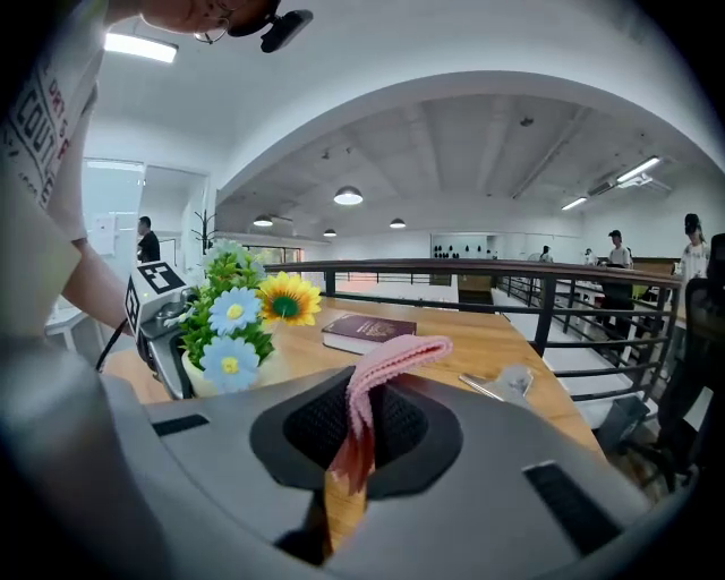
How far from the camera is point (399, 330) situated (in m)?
0.422

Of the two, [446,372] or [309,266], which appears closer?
[446,372]

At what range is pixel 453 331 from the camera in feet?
1.638

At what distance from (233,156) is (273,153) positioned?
95.2 cm

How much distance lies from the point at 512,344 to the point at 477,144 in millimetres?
4480

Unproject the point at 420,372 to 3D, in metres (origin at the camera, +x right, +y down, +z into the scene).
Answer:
(0.115, 0.176, 0.315)

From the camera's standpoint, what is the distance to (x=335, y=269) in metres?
1.093

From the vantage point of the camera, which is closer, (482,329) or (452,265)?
(482,329)

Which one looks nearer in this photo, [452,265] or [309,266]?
[452,265]

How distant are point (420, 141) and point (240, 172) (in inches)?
135.84

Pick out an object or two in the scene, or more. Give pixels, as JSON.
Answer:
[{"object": "plant", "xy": [237, 316]}, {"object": "black railing", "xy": [543, 296]}]

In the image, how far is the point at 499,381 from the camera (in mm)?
234

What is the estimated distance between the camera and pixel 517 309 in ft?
2.182

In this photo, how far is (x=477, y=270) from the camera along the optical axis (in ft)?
2.340

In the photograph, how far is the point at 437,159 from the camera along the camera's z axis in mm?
3479

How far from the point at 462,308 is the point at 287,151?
1.957 m

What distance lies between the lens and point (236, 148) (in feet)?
5.210

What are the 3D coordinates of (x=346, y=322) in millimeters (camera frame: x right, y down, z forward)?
(-50, 107, 483)
